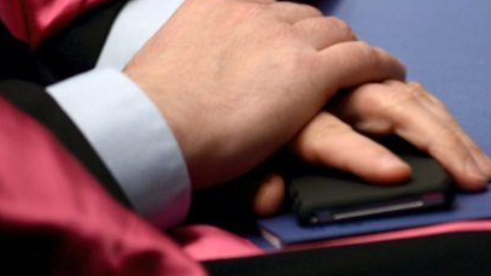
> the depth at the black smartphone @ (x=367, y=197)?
0.772 metres.
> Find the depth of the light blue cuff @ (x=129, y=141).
0.782 metres.
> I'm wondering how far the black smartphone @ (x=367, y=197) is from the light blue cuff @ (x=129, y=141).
0.122 metres.
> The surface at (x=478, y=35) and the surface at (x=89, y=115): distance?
0.249 metres.
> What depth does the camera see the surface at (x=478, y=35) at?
0.922 metres.
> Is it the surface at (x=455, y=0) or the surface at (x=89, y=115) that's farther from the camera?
The surface at (x=455, y=0).
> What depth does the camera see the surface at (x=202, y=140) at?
0.797 metres.
